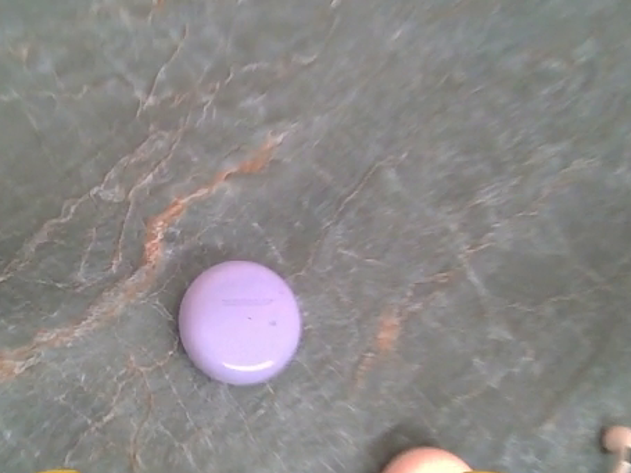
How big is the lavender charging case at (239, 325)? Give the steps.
Physical span ≈ 4.8 cm
Opposite edges: (239, 261), (239, 384)
Apparent span = 384 − 261 = 123 px
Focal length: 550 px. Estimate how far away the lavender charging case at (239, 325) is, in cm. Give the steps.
Distance from the camera = focal length × physical span ÷ apparent span = 550 × 4.8 ÷ 123 = 21.5 cm
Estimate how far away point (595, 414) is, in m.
0.287
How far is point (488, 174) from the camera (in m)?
0.298
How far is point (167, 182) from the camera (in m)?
0.234
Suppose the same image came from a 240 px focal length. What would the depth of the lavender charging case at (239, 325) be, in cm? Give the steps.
Distance from the camera = focal length × physical span ÷ apparent span = 240 × 4.8 ÷ 123 = 9.4 cm
